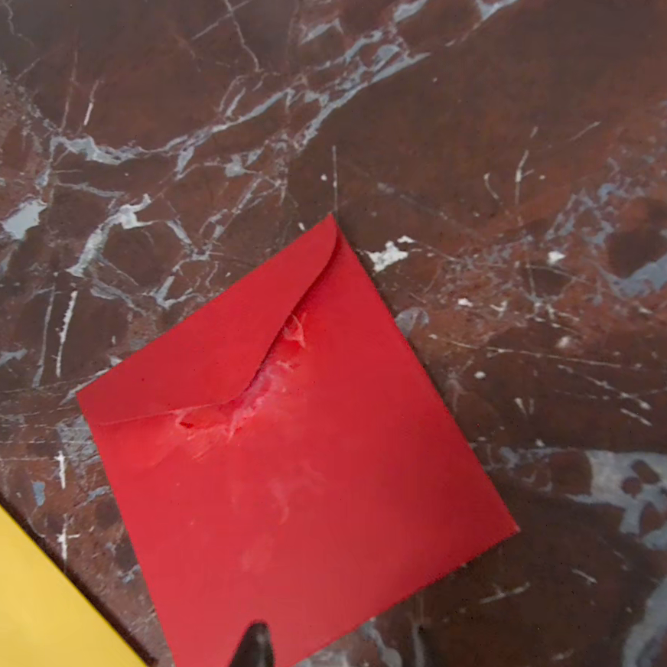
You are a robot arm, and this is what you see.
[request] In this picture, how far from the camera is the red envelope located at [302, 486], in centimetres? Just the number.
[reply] 16.0
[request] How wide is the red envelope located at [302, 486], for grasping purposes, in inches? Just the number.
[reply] 4.3
